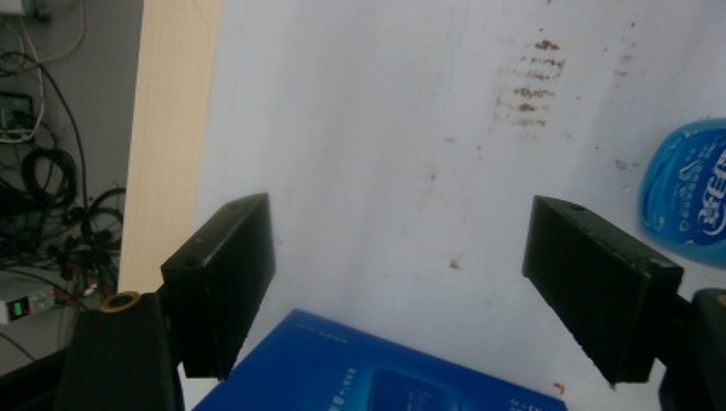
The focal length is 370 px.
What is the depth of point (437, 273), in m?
0.313
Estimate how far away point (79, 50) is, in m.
1.114
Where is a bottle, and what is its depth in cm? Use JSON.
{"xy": [684, 184], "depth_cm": 22.8}
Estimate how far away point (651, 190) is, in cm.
25.5
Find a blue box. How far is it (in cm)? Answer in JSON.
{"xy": [321, 367], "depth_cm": 27.0}
